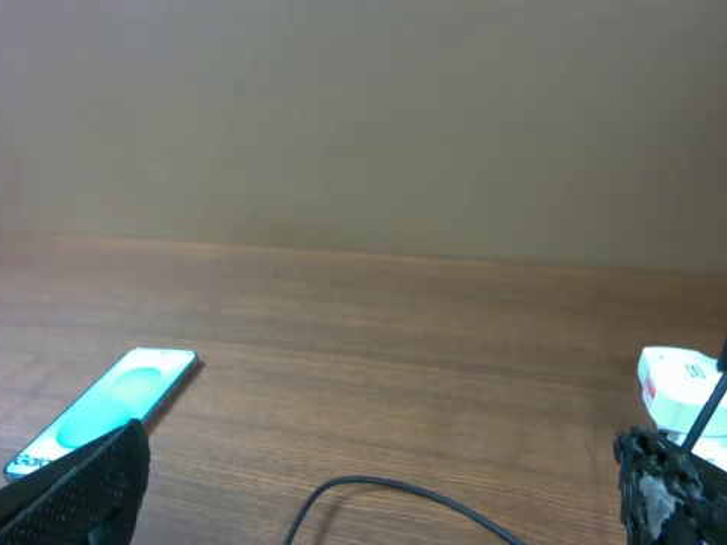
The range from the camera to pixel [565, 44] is 19.9 inches.
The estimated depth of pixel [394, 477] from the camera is 12.6 inches.
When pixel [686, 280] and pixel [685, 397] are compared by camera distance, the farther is pixel [686, 280].
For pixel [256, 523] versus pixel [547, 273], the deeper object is pixel [547, 273].
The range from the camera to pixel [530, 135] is 21.7 inches.
